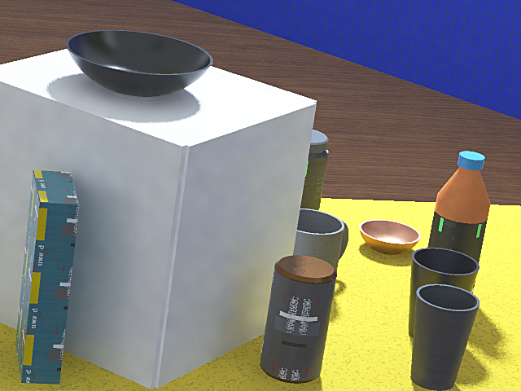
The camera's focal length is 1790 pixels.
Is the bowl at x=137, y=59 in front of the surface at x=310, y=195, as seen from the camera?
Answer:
Yep
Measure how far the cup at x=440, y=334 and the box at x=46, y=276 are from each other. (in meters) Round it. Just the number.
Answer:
0.4
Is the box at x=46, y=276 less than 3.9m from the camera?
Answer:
Yep
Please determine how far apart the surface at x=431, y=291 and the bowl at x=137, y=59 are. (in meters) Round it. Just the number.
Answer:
0.4
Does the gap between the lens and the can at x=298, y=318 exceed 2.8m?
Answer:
Nope
